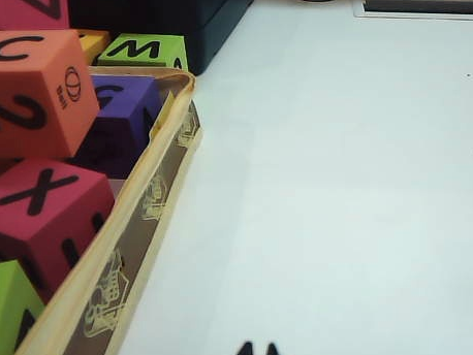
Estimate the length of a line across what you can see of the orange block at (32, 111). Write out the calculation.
True span: about 6.6 cm
Edge pixels: (32, 31), (32, 156)
Apparent span = 156 - 31 = 125 px
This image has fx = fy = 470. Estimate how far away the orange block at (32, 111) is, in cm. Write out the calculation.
Depth = focal length * true span / apparent span = 470 * 6.6 / 125 = 24.8 cm
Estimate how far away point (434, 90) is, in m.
0.432
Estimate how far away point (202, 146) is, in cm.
35.7
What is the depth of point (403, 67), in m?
0.469
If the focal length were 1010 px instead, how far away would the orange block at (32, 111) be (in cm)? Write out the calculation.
Depth = focal length * true span / apparent span = 1010 * 6.6 / 125 = 53.3 cm
